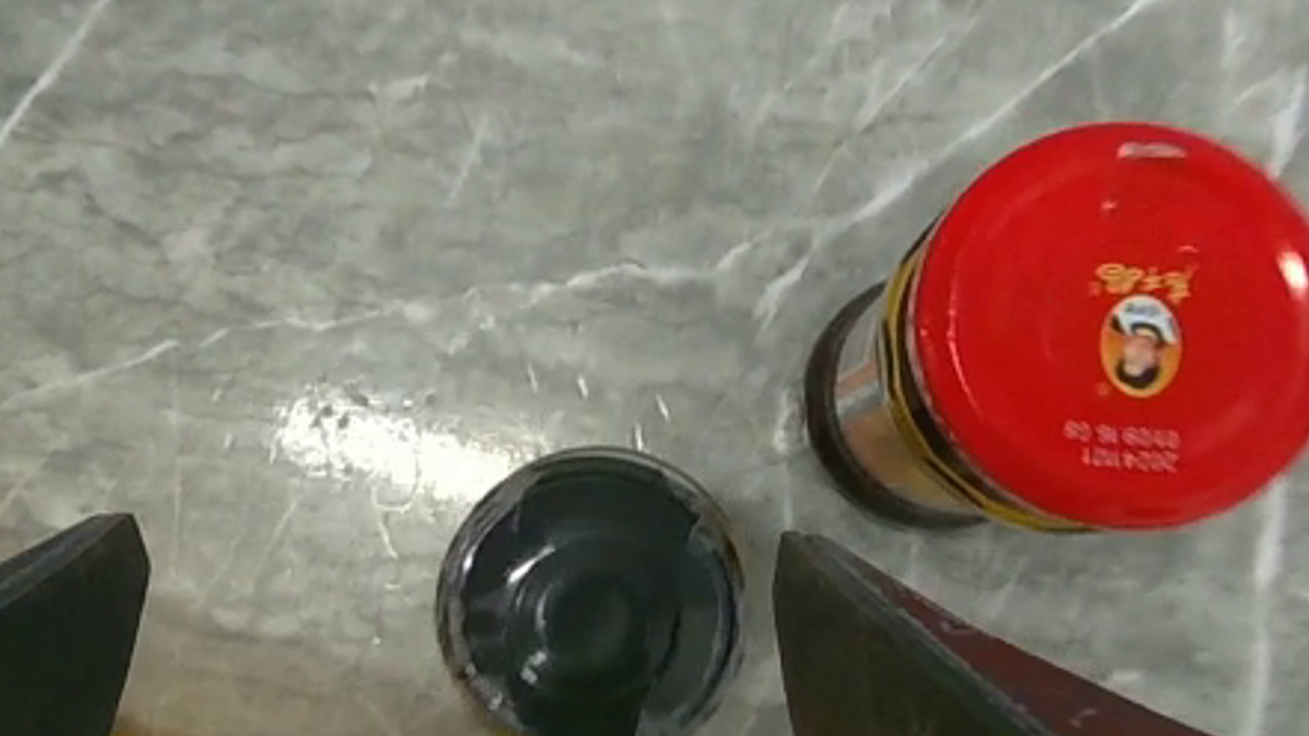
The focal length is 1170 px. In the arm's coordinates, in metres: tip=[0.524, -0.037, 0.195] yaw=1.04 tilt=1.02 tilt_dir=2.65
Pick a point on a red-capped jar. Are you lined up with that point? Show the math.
Red-capped jar: pixel (1105, 348)
Spot straight below the gripper: (492, 560)
Offset right in the image ~ 0.098 m
Offset up in the image ~ 0.033 m
Image right, in the arm's axes = (cos(yaw), sin(yaw)) = (cos(1.04), sin(1.04)) = (0.506, 0.862)
Image up, in the arm's axes = (-sin(yaw), cos(yaw)) = (-0.862, 0.506)
Move = offset right * image right + offset up * image up = 0.098 * (0.506, 0.862) + 0.033 * (-0.862, 0.506) = (0.021, 0.101) m
Target = tip + move = (0.524, -0.037) + (0.021, 0.101) = (0.545, 0.064) m
Length of the move = sqrt(0.021**2 + 0.101**2) = 0.103 m
Lined up (within 0.02 m)? 0.103 >= 0.02, so no
